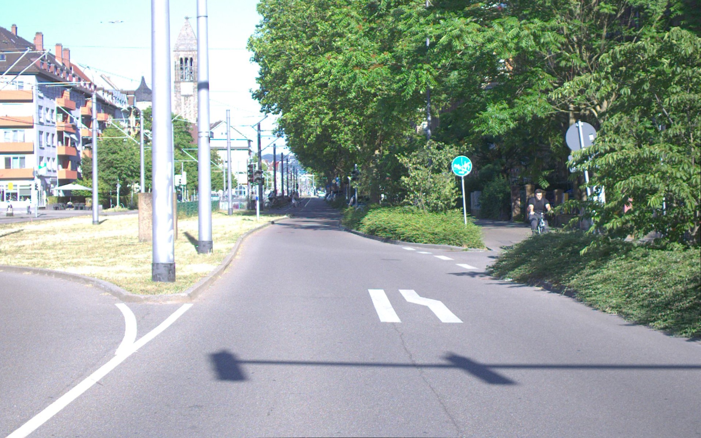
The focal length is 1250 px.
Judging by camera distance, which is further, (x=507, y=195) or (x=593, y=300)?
(x=507, y=195)

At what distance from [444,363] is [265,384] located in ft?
7.39

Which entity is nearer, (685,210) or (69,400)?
(69,400)

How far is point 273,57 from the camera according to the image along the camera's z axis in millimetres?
77044

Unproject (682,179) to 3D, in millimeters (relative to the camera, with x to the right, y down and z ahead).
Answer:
(4551, -469, 17011)

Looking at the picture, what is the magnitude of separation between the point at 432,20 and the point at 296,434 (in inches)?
1306

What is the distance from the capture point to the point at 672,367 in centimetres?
1164

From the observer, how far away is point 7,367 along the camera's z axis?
11.5m

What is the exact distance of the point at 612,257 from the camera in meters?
19.1

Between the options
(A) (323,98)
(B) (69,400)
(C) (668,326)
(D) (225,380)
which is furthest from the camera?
(A) (323,98)

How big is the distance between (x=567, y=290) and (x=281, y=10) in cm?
5791

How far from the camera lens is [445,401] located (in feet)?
32.0

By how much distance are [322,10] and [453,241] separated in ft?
121

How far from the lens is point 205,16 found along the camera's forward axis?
98.7ft

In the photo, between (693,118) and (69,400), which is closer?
(69,400)

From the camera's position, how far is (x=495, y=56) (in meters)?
39.1

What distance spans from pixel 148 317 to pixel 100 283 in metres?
5.80

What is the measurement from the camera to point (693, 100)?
16.8 metres

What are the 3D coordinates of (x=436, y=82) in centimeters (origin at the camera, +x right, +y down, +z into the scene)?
(333, -492, 4703)

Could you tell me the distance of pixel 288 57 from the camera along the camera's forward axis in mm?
72821

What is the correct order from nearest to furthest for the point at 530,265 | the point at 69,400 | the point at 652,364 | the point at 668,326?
the point at 69,400 < the point at 652,364 < the point at 668,326 < the point at 530,265

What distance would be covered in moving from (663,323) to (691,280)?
613mm

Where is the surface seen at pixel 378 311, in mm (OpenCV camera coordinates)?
(408, 1288, 16732)
